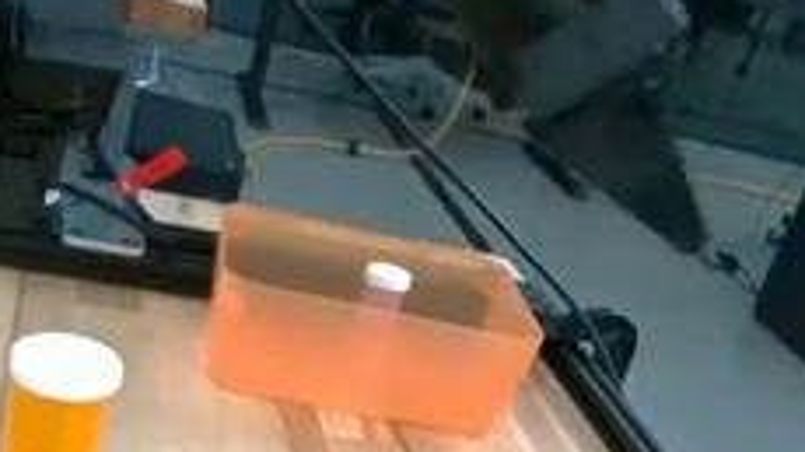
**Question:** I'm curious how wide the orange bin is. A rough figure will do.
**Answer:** 7 in wide.

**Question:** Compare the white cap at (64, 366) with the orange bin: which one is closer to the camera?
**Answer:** Should be the white cap.

